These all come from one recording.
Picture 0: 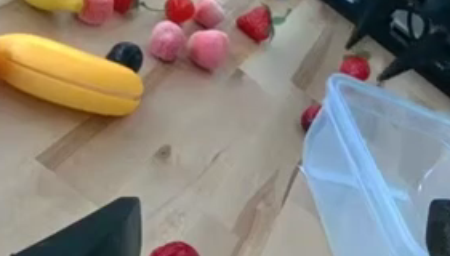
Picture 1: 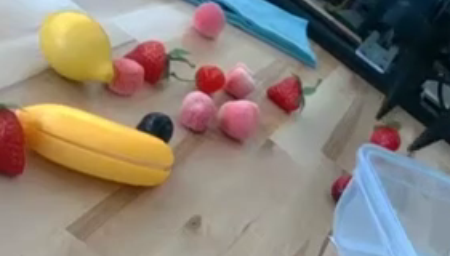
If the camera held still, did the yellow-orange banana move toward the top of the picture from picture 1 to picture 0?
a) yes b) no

a

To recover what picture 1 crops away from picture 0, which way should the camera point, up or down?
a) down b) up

a

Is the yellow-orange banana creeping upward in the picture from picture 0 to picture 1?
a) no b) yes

a

